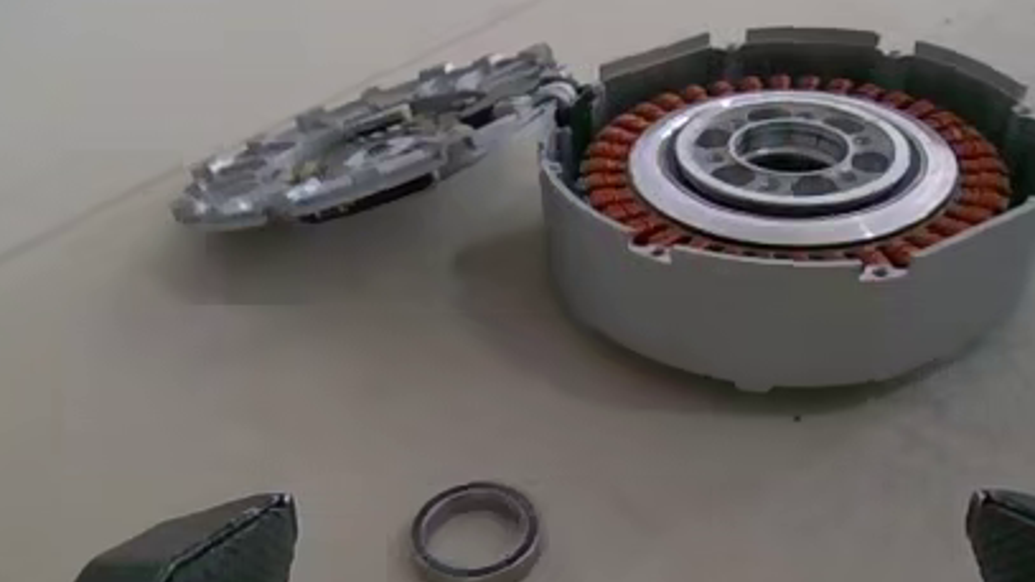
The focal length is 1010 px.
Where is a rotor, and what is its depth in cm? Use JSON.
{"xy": [372, 138], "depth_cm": 21.7}
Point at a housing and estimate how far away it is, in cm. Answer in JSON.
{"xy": [797, 204], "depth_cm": 17.6}
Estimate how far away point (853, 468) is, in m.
0.163
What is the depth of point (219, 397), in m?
0.186
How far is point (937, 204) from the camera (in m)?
0.175
